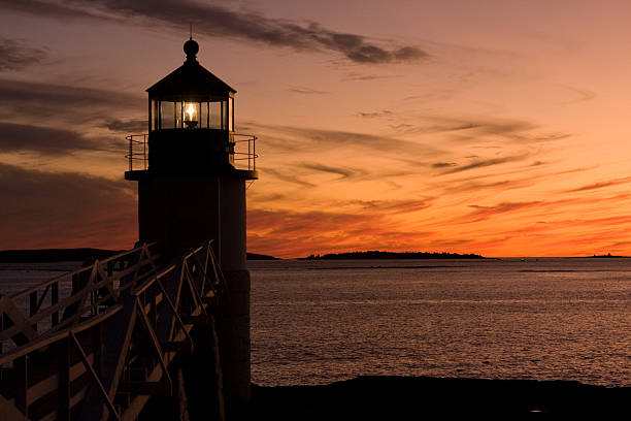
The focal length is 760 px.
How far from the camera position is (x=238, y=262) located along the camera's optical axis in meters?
21.7

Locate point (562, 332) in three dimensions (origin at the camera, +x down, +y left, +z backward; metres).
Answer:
(9.30, -18.80, -58.19)

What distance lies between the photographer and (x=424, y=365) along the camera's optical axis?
4125 centimetres

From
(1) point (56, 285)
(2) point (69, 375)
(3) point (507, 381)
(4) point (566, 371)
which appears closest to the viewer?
(2) point (69, 375)

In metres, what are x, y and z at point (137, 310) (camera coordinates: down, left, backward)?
(1.06, 1.89, -8.13)

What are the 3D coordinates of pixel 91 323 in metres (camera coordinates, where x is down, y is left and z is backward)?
(0.99, 1.96, -6.69)

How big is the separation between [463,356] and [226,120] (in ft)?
90.0

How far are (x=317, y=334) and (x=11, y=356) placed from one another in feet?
165

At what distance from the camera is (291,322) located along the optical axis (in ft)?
213

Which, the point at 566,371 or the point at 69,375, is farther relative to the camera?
the point at 566,371

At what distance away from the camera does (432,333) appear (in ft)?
187

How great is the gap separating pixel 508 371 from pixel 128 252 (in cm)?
2720

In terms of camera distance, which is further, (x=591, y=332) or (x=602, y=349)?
(x=591, y=332)

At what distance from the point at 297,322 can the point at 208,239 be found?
146 ft

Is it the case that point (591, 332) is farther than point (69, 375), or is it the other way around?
point (591, 332)

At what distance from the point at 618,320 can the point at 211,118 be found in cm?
5872

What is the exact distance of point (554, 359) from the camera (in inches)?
1713

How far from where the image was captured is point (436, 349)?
158 feet

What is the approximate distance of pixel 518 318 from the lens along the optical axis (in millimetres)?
72125

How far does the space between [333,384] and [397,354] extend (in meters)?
17.3

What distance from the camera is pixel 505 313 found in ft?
258

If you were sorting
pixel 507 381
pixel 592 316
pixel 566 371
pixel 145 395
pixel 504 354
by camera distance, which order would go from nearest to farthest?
pixel 145 395, pixel 507 381, pixel 566 371, pixel 504 354, pixel 592 316

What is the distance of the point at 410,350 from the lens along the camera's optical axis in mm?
47625
